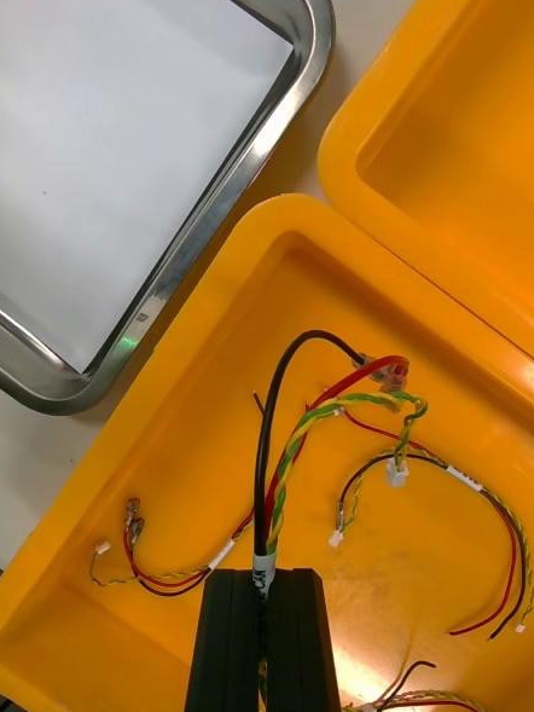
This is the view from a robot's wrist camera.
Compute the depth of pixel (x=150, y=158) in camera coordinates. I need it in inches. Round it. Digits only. 10
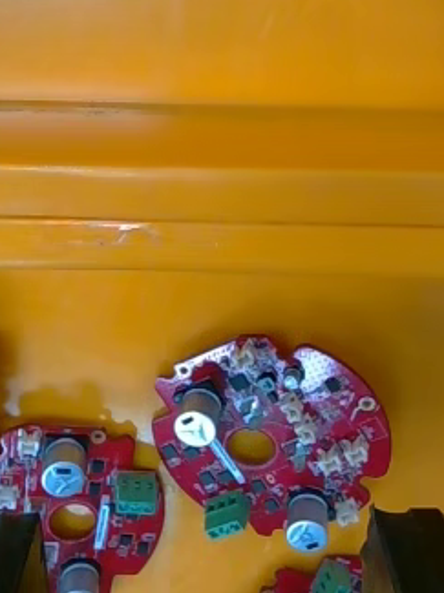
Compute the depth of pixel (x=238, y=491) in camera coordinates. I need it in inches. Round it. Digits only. 12
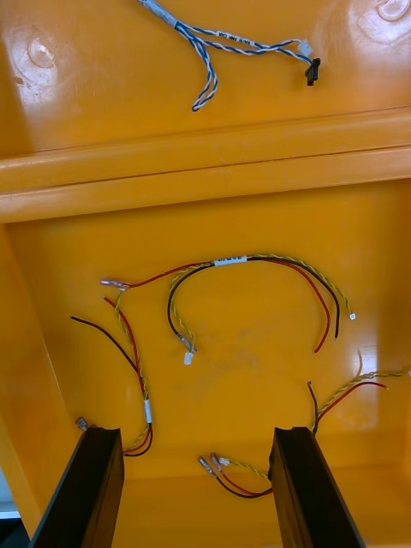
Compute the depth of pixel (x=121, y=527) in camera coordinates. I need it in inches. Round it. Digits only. 11
